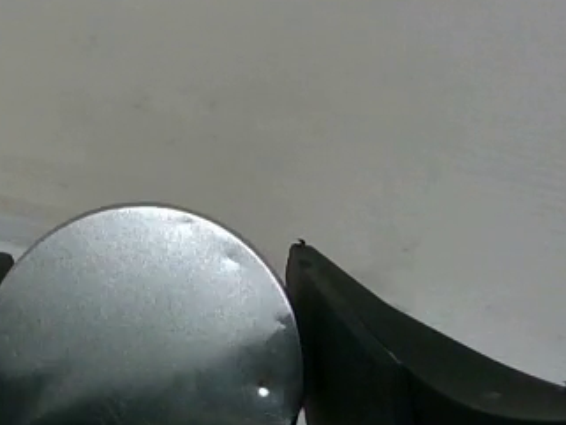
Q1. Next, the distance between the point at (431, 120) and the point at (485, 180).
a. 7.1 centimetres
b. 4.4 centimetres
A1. b. 4.4 centimetres

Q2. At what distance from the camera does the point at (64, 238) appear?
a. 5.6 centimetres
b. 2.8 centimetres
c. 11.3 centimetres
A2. c. 11.3 centimetres

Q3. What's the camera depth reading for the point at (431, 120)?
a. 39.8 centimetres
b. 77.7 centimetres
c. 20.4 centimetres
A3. a. 39.8 centimetres

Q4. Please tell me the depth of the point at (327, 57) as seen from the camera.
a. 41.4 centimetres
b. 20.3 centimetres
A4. a. 41.4 centimetres

